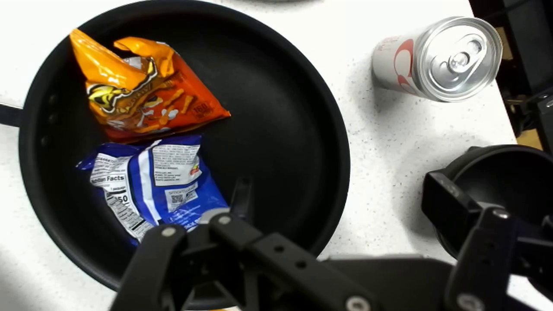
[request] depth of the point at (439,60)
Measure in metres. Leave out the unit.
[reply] 0.21
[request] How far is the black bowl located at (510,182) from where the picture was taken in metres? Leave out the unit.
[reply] 0.32
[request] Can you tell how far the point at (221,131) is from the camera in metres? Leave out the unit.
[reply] 0.32
